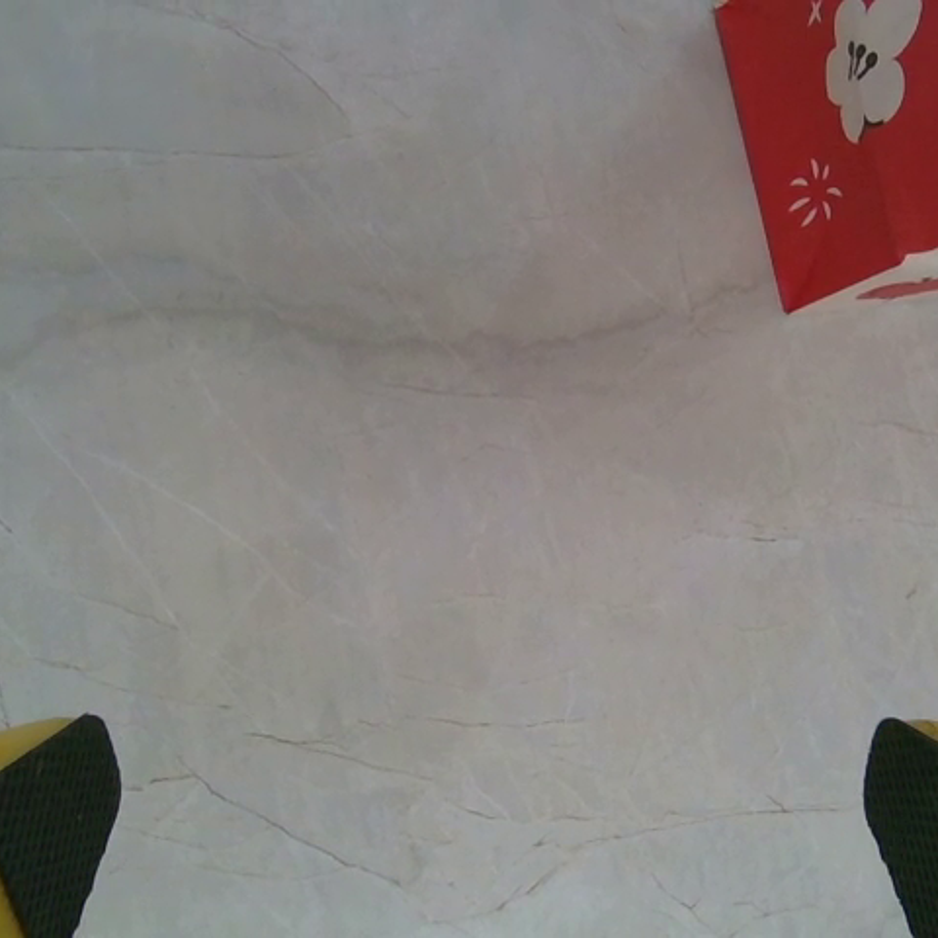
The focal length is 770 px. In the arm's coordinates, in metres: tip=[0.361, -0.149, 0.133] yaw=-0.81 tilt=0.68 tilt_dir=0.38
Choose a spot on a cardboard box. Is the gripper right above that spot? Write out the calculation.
Cardboard box: pixel (933, 141)
Going straight down, the gripper lands at: (362, 678)
Offset right in the picture ≈ 0.126 m
Offset up in the picture ≈ 0.128 m
Picture right, in the arm's axes = (cos(yaw), sin(yaw)) = (cos(-0.81), sin(-0.81)) = (0.689, -0.724)
Picture up, in the arm's axes = (-sin(yaw), cos(yaw)) = (0.724, 0.689)
Move = offset right × picture right + offset up × picture up = 0.126 × (0.689, -0.724) + 0.128 × (0.724, 0.689) = (0.179, -0.003) m
New position = tip + move = (0.361, -0.149) + (0.179, -0.003) = (0.540, -0.152) m
Distance to move = √(0.179² + (-0.003)²) = 0.179 m
Lined up (within 0.02 m)? 0.179 ≥ 0.02, so no
